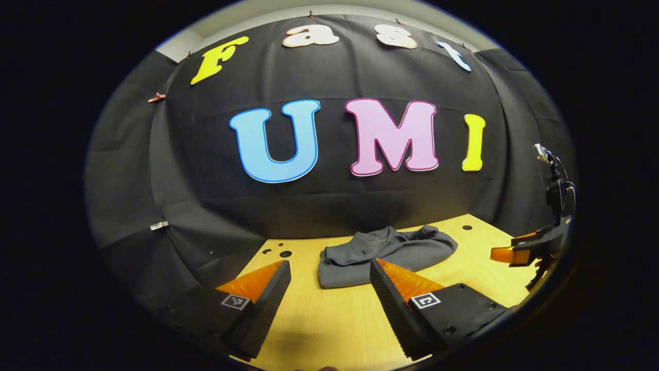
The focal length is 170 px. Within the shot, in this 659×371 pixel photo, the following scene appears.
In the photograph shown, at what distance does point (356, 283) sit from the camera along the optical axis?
0.403 m

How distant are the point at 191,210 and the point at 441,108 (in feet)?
3.904

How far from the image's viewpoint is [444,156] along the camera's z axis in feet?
1.768

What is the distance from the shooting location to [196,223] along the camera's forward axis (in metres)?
0.569

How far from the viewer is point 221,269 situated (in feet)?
1.951

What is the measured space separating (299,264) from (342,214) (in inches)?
10.89

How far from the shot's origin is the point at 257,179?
581 millimetres

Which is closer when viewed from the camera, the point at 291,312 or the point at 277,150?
the point at 291,312

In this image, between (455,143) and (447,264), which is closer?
(447,264)

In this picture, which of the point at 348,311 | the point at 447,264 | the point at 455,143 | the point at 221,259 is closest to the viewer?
the point at 348,311

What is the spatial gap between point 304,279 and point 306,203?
0.320m

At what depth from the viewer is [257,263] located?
556 mm

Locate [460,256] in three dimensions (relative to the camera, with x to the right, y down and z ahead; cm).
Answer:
(46.9, 27.2, 40.4)

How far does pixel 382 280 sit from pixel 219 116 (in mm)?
746

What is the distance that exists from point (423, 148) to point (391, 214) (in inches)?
13.08

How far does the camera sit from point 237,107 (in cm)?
48.6

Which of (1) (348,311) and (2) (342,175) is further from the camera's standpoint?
(2) (342,175)

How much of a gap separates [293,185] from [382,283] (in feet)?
1.741

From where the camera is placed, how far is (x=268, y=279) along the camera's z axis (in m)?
0.108

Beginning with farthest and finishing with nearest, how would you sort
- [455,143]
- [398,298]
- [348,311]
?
[455,143] > [348,311] > [398,298]

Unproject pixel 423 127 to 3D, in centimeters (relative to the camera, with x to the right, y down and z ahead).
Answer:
(34.7, -26.3, 49.5)

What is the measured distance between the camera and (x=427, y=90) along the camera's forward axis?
0.439 metres

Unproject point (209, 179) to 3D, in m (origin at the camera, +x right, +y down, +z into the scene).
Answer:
(-0.522, -0.054, 0.582)
